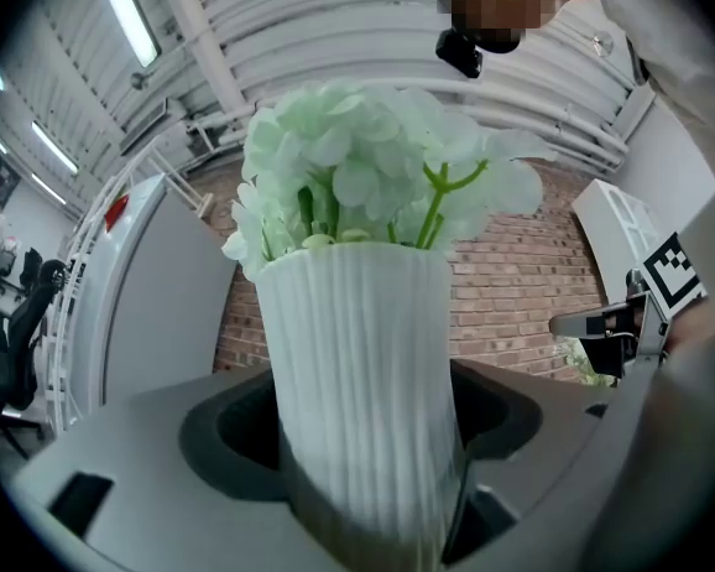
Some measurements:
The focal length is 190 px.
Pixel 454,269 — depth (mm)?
799 mm
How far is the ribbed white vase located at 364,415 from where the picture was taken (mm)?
58 mm
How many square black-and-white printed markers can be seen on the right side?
One
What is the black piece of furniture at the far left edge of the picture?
An office chair
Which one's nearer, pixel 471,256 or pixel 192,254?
Pixel 192,254
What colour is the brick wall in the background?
The brick wall is reddish brown.
